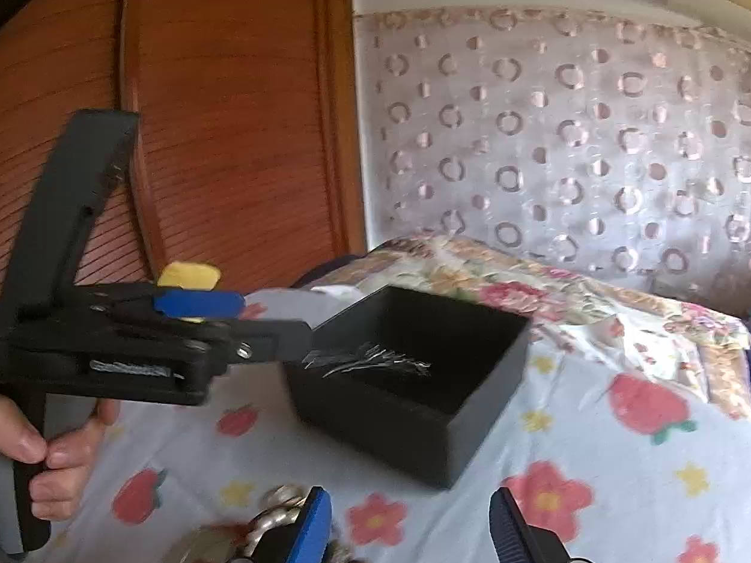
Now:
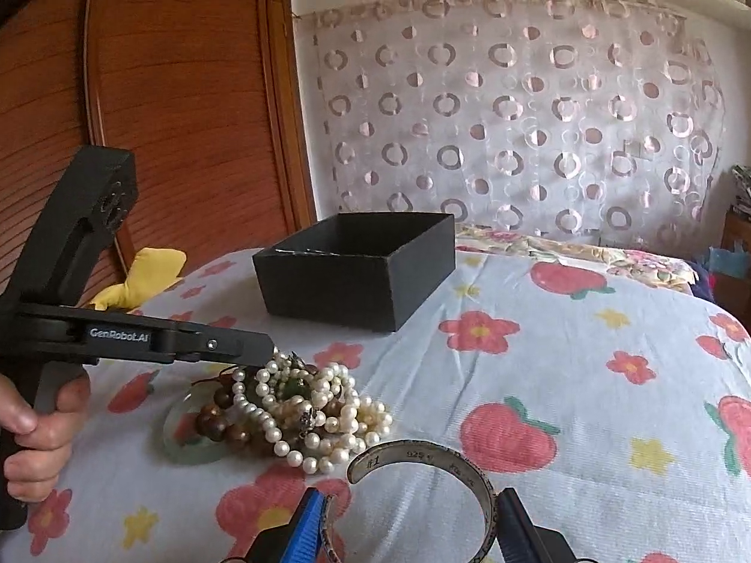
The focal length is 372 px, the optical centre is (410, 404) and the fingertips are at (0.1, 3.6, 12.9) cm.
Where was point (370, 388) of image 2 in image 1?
out of view
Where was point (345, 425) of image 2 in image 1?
out of view
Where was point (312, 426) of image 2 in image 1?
out of view
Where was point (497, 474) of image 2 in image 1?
out of view
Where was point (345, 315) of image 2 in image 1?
[390, 450]
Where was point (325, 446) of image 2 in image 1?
out of view
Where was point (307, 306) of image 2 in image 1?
[346, 429]
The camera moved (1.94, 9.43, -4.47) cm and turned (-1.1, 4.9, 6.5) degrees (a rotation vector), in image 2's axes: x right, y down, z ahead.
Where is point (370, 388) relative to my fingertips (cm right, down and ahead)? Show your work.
Match in image 1: out of view, so can't triangulate
Estimated depth ≈ 21.4 cm
Right of the camera = (x − centre x) × depth ÷ focal length = (370 − 410) × 21.4 ÷ 372 = -2.3 cm
Down from the camera = (y − centre y) × depth ÷ focal length = (388 − 404) × 21.4 ÷ 372 = -0.9 cm
From the fingertips = (right, down, depth) − fingertips = (-2.3, -0.9, 21.4) − (0.1, 3.6, 12.9) = (-2.4, -4.5, 8.5) cm
Between the fingers? no
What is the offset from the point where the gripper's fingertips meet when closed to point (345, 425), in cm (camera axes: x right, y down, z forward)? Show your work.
Match in image 1: out of view, so can't triangulate
Estimated depth ≈ 17.1 cm
Right of the camera = (x − centre x) × depth ÷ focal length = (345 − 410) × 17.1 ÷ 372 = -3.0 cm
Down from the camera = (y − centre y) × depth ÷ focal length = (425 − 404) × 17.1 ÷ 372 = 1.0 cm
From the fingertips = (right, down, depth) − fingertips = (-3.0, 1.0, 17.1) − (0.1, 3.6, 12.9) = (-3.1, -2.6, 4.2) cm
Between the fingers? no
